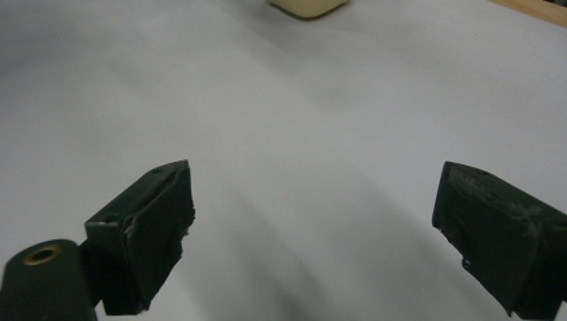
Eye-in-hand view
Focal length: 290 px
### Depth reading at the surface at x=452, y=62, in inches?
10.1

### What depth would a depth sensor at the camera report for the surface at x=211, y=181, in inches?
7.5

### Does the camera see the surface at x=170, y=23 from a shorter distance than the surface at x=193, y=282?
No

### Can you measure the surface at x=193, y=282 to the surface at x=512, y=182, in inches?
8.0

